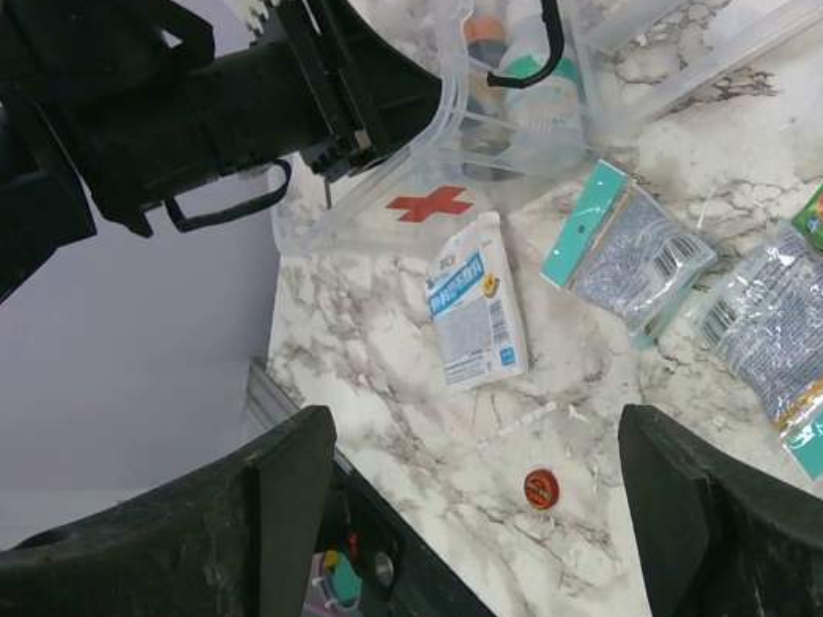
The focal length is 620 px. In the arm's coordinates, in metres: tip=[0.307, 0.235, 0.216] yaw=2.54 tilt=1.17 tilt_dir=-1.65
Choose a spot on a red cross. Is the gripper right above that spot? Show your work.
Red cross: pixel (426, 202)
Spot straight below the gripper: (806, 389)
Offset right in the picture: about -0.205 m
Offset up in the picture: about 0.114 m
Picture right, in the arm's axes = (cos(yaw), sin(yaw)) = (cos(2.54), sin(2.54)) = (-0.824, 0.566)
Picture up, in the arm's axes = (-sin(yaw), cos(yaw)) = (-0.566, -0.824)
Move = offset right * picture right + offset up * picture up = -0.205 * (-0.824, 0.566) + 0.114 * (-0.566, -0.824) = (0.104, -0.210) m
New position = tip + move = (0.307, 0.235) + (0.104, -0.210) = (0.411, 0.025) m
Length of the move = sqrt(0.104^2 + (-0.210)^2) = 0.234 m
Lined up (within 0.02 m)? 0.234 >= 0.02, so no
